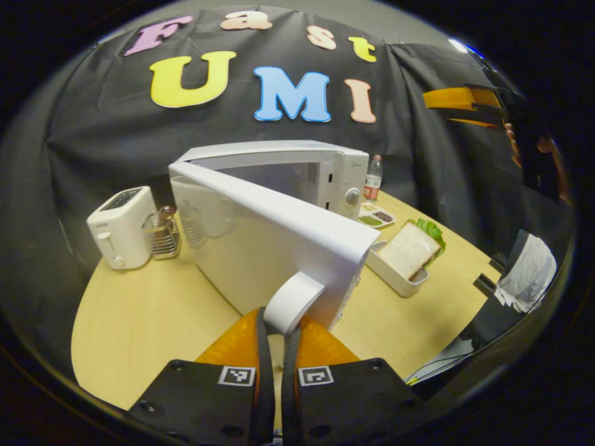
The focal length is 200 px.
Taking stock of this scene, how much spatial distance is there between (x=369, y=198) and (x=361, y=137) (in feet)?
1.356

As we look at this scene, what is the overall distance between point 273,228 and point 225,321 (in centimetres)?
27.5

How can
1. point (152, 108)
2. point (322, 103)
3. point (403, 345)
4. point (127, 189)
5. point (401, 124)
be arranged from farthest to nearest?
point (401, 124), point (322, 103), point (127, 189), point (152, 108), point (403, 345)

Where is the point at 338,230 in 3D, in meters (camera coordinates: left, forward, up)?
(-0.023, 0.112, -0.005)

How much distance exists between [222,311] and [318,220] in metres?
0.308

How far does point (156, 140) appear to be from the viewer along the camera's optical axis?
1.728 feet

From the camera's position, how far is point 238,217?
0.527 feet

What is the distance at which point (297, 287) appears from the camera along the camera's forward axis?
0.115 meters

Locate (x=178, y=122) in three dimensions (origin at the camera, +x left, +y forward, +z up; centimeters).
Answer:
(42.1, 53.8, 42.7)

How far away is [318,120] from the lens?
0.789m

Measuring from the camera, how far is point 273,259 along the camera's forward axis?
0.148m

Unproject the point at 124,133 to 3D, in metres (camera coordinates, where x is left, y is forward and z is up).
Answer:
(0.612, 0.435, 0.384)

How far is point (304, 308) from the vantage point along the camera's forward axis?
10.7 centimetres

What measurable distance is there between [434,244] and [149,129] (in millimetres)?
947

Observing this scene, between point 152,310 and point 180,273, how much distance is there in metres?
0.130

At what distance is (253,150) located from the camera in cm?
35.9

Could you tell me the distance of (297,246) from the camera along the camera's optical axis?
0.122m

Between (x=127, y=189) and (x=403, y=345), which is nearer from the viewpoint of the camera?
(x=403, y=345)

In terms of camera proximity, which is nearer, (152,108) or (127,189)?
(152,108)

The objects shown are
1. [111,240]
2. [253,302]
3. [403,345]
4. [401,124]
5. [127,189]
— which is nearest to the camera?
[253,302]

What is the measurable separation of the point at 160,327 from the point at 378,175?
851 mm

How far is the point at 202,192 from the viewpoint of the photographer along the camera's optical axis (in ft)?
0.646

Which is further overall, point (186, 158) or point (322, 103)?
point (322, 103)
